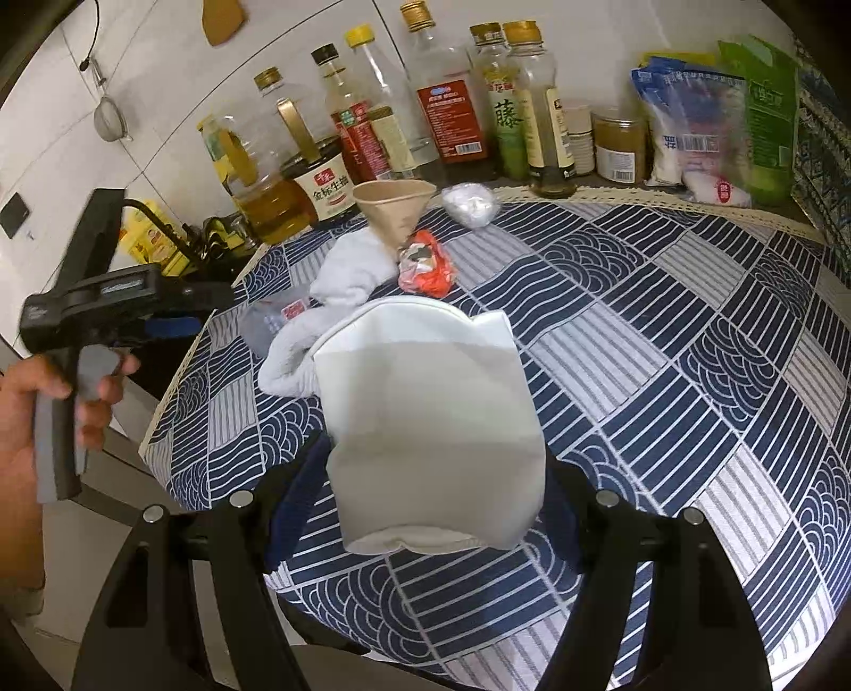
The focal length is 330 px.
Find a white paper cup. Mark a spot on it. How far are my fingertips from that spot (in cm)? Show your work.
Where the fingertips would meet: pixel (423, 442), depth ≈ 12.9 cm
White paper cup: pixel (434, 426), depth ≈ 9.2 cm
Forward = object depth - fingertip depth = 9.2 - 12.9 = -3.7 cm
Right of the fingertips ≈ 0.3 cm
Down from the fingertips ≈ -1.5 cm
Distance = sqrt(forward^2 + right^2 + down^2) = sqrt((-3.7)^2 + 0.3^2 + (-1.5)^2) = 4.0 cm
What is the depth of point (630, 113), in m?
0.238
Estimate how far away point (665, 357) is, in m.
0.176
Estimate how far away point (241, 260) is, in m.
0.549
